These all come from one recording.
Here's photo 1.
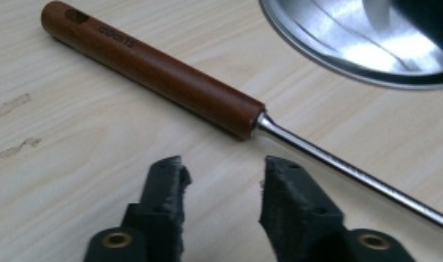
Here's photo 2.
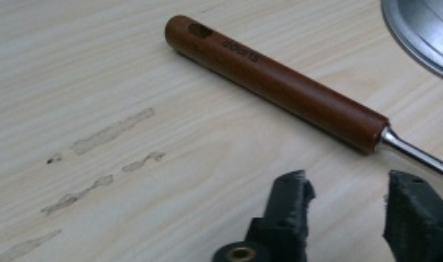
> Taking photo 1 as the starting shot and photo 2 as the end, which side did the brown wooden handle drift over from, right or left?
left
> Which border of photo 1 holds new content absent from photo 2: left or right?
right
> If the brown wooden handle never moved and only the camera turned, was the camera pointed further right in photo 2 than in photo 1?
no
